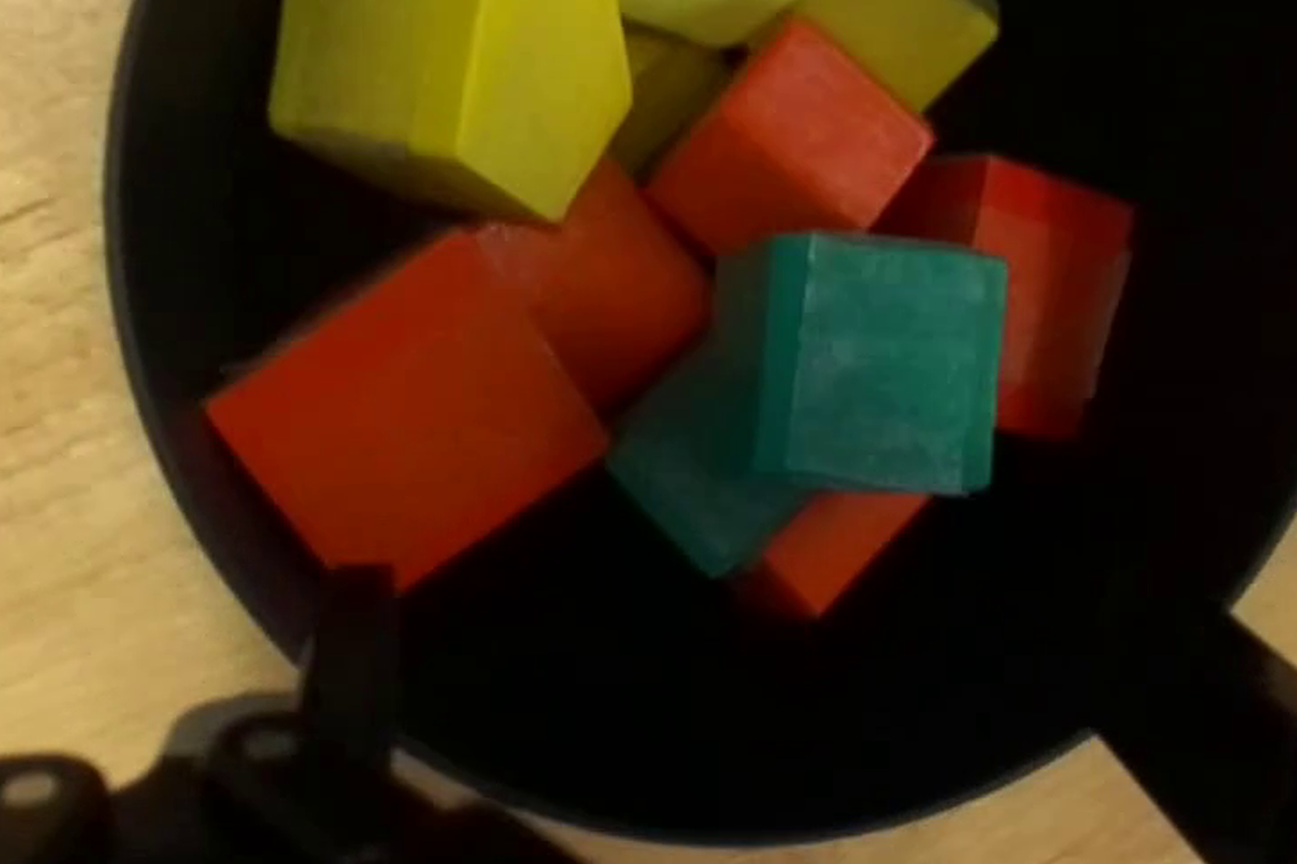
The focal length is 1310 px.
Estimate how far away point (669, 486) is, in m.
0.20
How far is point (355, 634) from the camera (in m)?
0.14
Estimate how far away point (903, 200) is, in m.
0.21
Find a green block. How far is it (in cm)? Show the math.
Location: (885, 365)
Edges: (846, 487), (866, 238)
Size in pixels = √((866 - 846)² + (487 - 238)²) = 250 px
True size ≈ 3.3 cm
Distance from the camera = focal length · true size / size in pixels = 1310 · 3.3 / 250 = 17.3 cm
